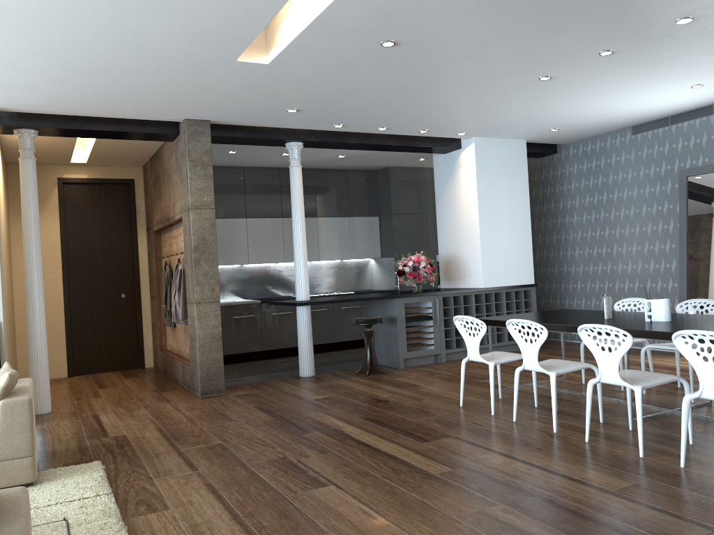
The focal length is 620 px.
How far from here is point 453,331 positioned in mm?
8223

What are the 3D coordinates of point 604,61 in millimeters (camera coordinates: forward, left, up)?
(5479, -2190, 1826)

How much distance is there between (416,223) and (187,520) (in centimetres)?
786

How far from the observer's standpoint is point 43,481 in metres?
4.01

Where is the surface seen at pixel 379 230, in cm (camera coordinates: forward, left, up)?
(1078, -40, 65)

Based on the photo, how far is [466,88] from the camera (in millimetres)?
6057

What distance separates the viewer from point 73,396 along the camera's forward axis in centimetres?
715

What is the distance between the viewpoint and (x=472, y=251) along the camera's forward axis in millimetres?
8545

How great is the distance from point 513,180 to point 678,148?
2.07 metres

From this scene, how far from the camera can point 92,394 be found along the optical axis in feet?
23.7

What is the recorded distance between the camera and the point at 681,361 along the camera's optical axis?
721cm

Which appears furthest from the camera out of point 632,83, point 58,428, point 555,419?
point 632,83

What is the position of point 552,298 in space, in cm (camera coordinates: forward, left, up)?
(972, -308, -49)

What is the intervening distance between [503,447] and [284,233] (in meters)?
6.35

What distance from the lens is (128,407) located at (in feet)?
20.8

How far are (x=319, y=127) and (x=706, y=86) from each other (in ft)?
13.8

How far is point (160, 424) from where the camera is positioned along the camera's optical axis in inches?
217

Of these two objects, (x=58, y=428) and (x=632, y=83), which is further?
(x=632, y=83)

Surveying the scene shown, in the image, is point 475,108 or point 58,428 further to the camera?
point 475,108

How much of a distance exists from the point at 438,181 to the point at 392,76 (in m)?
3.75

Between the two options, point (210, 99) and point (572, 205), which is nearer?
point (210, 99)

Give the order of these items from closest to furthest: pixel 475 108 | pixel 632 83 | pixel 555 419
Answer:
pixel 555 419 < pixel 632 83 < pixel 475 108

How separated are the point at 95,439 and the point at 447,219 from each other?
5646mm
